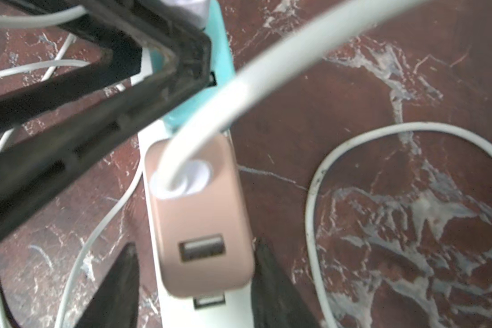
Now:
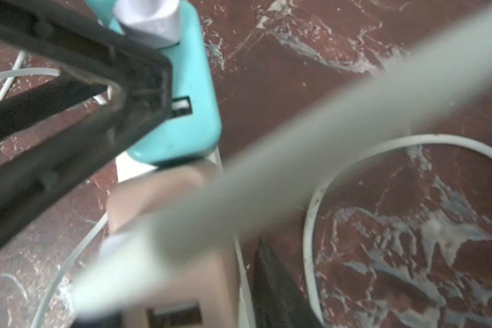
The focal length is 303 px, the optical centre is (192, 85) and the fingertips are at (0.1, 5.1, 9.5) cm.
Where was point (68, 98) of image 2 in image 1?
[112, 74]
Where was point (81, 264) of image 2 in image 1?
[104, 238]
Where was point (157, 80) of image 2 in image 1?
[200, 54]
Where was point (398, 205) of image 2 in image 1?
[390, 186]
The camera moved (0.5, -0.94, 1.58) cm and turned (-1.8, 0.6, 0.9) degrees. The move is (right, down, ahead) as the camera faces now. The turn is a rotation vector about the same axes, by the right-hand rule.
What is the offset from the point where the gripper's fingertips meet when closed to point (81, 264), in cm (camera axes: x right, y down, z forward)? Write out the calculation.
In image 1: (104, 238)
Lens distortion: small
Corrected for the turn = (104, 238) rotated by (1.8, -0.6, -0.9) degrees = (104, 228)
Parallax in y = 228 − 264 = -36 px
Pixels from centre = 228 − 85 = 143 px
Depth = (focal length × move down − pixels from centre × move ahead) ÷ parallax = (303 × (-0.94) − 143 × 1.58) ÷ (-36) = (-284.82 − 225.94) ÷ (-36) = -510.76 ÷ (-36) = 14.2 cm
Right of the camera ≈ -5.2 cm
Down from the camera ≈ 7.8 cm
From the fingertips = (right, down, depth) − fingertips = (-5.2, 7.8, 14.2) − (0.1, 5.1, 9.5) = (-5.3, 2.7, 4.7) cm
Between the fingers? no
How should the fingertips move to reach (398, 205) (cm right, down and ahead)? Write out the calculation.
In image 1: (390, 186)
Lens distortion: small
Corrected for the turn = (390, 186) rotated by (1.8, -0.6, -0.9) degrees = (385, 172)
Parallax in y = 172 − 205 = -33 px
Pixels from centre = 172 − 85 = 87 px
Depth = (focal length × move down − pixels from centre × move ahead) ÷ parallax = (303 × (-0.94) − 87 × 1.58) ÷ (-33) = (-284.82 − 137.46) ÷ (-33) = -422.28 ÷ (-33) = 12.8 cm
Right of the camera ≈ 8.7 cm
Down from the camera ≈ 4.7 cm
From the fingertips = (right, down, depth) − fingertips = (8.7, 4.7, 12.8) − (0.1, 5.1, 9.5) = (8.6, -0.4, 3.3) cm
Between the fingers? no
